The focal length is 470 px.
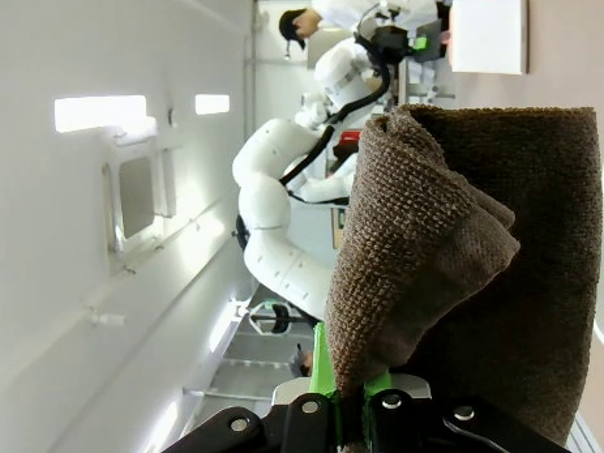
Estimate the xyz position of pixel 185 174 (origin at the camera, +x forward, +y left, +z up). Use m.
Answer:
(4.061, 1.016, 0.448)

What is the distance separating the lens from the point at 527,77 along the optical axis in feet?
1.87

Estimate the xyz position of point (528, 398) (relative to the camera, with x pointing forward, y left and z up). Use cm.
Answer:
(12.2, -6.5, -5.1)

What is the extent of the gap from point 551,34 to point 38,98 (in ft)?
7.32

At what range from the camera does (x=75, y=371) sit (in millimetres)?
2320

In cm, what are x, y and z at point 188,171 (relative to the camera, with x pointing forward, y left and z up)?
(410.0, 100.2, 47.5)

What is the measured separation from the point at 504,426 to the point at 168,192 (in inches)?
148.10

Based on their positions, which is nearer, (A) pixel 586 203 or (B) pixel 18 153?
(A) pixel 586 203

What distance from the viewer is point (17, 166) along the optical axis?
1896 millimetres

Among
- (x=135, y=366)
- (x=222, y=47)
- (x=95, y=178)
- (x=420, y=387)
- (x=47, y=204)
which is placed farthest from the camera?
(x=222, y=47)

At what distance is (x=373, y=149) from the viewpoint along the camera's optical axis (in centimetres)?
10.5

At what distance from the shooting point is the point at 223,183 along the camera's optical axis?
5000 mm

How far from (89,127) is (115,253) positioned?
0.82 m

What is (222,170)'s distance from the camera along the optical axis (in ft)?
16.38

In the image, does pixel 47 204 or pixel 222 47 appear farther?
pixel 222 47

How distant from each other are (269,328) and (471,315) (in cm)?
263.2

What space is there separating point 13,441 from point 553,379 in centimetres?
233.0

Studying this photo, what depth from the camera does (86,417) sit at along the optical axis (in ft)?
7.82

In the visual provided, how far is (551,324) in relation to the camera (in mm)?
118

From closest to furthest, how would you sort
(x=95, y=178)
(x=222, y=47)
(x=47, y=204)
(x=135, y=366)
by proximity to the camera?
(x=47, y=204) → (x=95, y=178) → (x=135, y=366) → (x=222, y=47)

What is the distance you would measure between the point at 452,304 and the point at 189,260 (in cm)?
420.3

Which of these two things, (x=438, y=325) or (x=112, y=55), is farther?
(x=112, y=55)

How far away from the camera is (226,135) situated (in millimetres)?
5083
